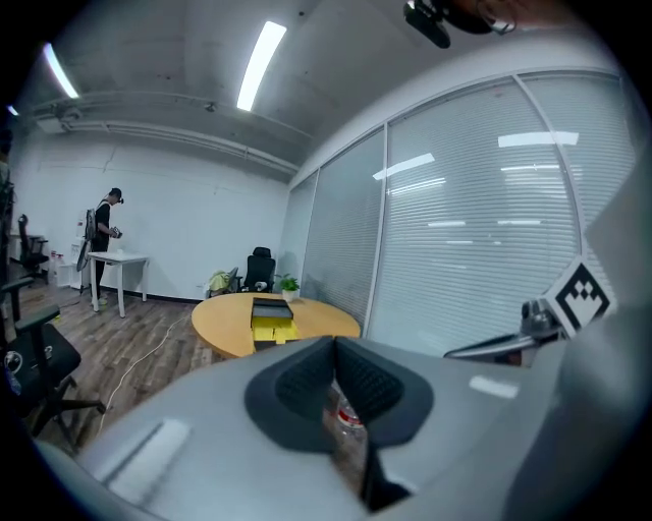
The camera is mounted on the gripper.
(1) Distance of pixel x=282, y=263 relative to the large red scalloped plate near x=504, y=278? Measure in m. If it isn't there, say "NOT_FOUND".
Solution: NOT_FOUND
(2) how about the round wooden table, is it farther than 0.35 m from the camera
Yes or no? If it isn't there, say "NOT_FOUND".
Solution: yes
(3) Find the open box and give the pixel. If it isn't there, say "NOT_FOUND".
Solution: x=272, y=315
